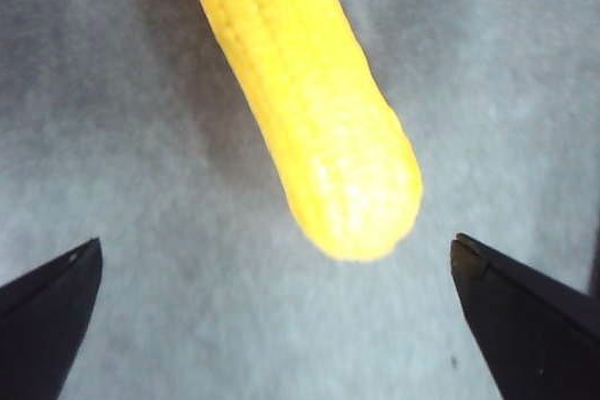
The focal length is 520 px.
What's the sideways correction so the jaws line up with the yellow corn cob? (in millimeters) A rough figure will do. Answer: right: 6
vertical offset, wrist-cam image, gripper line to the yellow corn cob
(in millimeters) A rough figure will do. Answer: up: 40
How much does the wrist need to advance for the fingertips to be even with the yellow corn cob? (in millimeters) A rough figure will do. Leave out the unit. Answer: 37
